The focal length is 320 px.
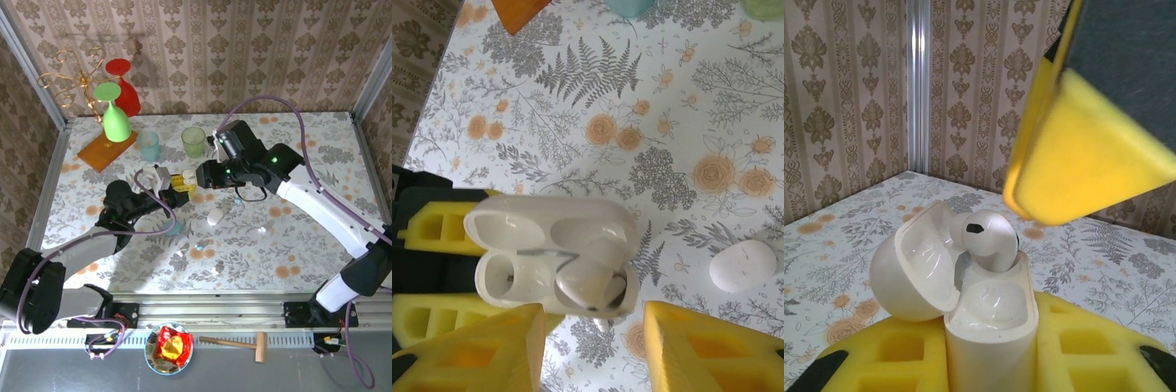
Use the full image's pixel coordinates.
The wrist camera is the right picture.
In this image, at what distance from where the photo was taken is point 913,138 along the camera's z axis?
2.846 feet

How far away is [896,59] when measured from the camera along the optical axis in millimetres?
752

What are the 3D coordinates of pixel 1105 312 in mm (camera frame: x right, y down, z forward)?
(174, 161, 435)

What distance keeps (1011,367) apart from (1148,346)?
0.027 meters

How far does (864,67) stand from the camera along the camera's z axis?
67.4cm

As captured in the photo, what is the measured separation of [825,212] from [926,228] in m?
0.612

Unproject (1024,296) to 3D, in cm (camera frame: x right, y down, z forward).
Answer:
(1.1, 2.4, 7.7)

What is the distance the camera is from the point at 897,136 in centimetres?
82.4

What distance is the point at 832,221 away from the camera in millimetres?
604

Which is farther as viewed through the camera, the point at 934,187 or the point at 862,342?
the point at 934,187

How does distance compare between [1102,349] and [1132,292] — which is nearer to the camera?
[1102,349]

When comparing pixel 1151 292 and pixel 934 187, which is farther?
pixel 934 187

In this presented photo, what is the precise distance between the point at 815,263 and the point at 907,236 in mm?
482

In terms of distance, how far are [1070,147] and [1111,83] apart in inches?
0.66

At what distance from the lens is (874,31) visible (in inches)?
26.46

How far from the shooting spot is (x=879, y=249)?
6.9cm

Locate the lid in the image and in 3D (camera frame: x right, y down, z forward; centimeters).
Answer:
[912, 263], at (-1.5, 1.5, 6.9)

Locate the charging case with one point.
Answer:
(989, 322)

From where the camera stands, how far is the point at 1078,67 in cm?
6.9
